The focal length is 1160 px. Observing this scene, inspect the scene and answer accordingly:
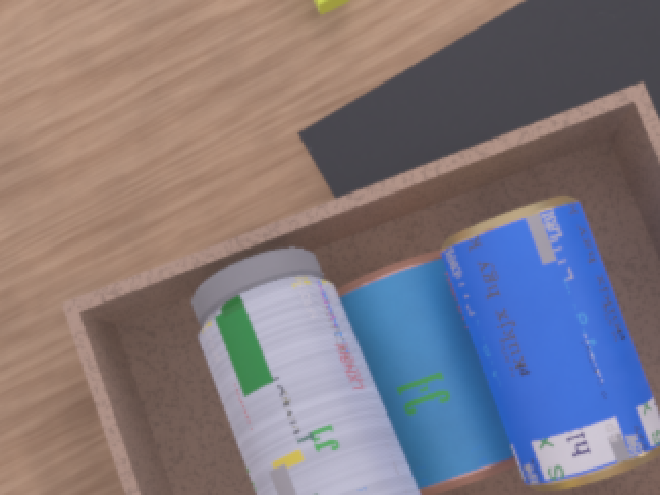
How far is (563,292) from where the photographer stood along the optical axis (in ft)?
1.68

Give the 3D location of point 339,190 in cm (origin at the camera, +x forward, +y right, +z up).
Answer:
(64.8, 0.5, 3.1)

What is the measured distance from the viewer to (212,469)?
2.056 feet

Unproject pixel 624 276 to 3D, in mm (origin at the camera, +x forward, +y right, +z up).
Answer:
(627, 154, -16)

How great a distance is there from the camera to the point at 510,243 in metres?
0.51

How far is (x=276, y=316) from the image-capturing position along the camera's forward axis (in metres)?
0.53

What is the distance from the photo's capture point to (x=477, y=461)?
54.6cm

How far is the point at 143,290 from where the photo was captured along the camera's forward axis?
1.897 feet

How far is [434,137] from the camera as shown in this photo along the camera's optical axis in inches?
25.55

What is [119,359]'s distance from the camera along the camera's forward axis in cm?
61.9

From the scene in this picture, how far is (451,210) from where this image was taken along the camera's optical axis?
639 mm

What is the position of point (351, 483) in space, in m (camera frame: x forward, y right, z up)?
(0.506, 0.009, -0.103)
